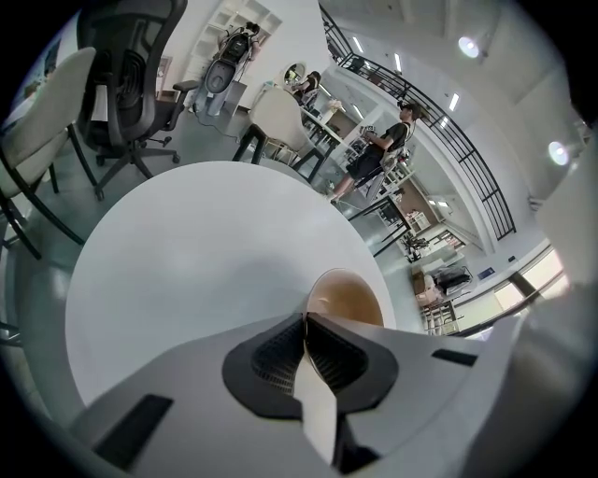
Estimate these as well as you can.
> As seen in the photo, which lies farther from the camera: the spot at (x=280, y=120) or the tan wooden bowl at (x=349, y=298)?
spot at (x=280, y=120)
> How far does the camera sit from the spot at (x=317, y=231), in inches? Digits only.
9.7
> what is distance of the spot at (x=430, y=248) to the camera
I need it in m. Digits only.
3.754
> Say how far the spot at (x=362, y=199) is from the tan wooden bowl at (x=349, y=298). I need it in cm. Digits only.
388.1
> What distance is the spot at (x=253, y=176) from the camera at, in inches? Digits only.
8.2
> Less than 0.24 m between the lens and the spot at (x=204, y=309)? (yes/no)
yes
